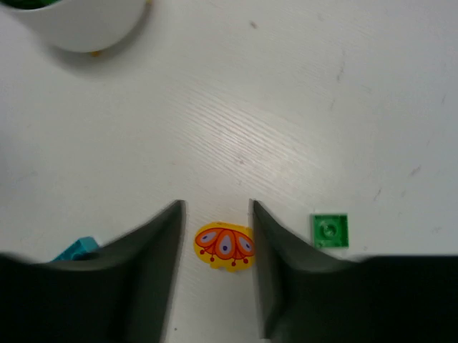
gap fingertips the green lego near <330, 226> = 0.16 m
